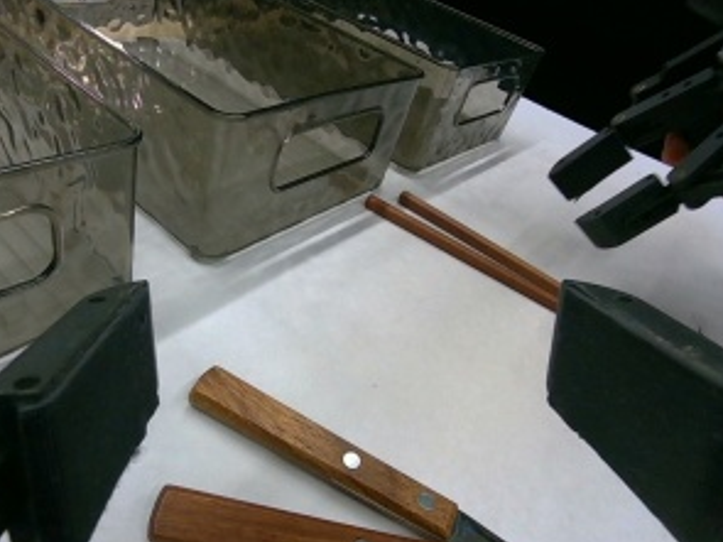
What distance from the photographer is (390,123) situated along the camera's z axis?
305 mm

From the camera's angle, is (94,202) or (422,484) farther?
(422,484)

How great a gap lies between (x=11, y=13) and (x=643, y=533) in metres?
0.38

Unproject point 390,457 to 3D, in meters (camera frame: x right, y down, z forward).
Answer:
(0.010, 0.068, 0.197)

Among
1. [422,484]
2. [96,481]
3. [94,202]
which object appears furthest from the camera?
[422,484]

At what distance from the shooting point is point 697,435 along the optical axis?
0.07 metres

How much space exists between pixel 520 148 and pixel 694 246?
15.1 centimetres

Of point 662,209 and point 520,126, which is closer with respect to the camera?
point 662,209

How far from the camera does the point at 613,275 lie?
0.35 m

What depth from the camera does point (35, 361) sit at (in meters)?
0.06

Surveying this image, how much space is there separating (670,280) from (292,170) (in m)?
0.26

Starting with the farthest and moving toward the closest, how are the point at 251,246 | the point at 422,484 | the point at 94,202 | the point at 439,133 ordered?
the point at 439,133 → the point at 251,246 → the point at 422,484 → the point at 94,202

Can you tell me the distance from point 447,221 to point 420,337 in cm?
10.1

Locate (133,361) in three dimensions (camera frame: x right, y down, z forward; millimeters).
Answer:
(-36, 14, 81)

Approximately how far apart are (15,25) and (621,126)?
1.091 feet

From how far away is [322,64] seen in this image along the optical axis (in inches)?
13.63

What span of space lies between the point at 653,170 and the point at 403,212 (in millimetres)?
305

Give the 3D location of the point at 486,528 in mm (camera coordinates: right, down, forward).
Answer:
(43, 89, 187)

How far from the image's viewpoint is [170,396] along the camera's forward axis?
7.40 inches

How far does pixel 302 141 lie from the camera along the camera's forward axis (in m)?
0.28

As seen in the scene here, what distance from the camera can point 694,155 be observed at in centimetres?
25.1

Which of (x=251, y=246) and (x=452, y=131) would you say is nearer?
(x=251, y=246)

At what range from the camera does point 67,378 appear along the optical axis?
0.06m
